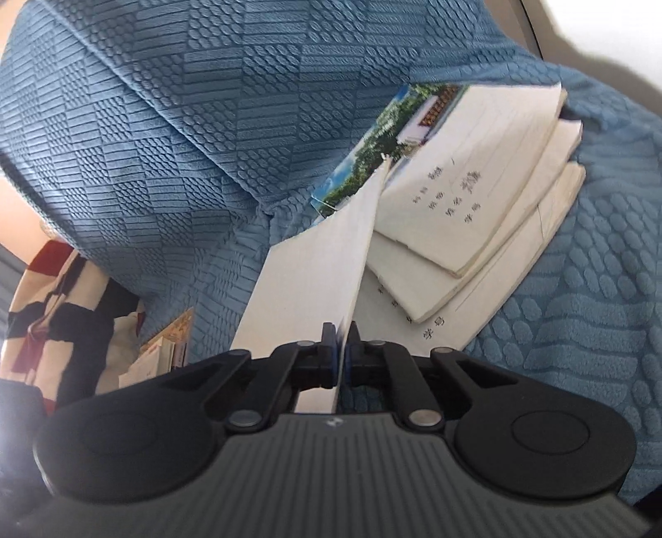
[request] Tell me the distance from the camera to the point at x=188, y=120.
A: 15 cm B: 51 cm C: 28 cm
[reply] C
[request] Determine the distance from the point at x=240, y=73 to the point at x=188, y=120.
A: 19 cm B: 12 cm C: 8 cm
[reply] C
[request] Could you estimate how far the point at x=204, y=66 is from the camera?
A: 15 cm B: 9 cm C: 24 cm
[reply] C
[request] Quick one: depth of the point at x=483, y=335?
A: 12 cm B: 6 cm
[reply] A
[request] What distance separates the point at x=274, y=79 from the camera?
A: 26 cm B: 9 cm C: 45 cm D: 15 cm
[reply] A
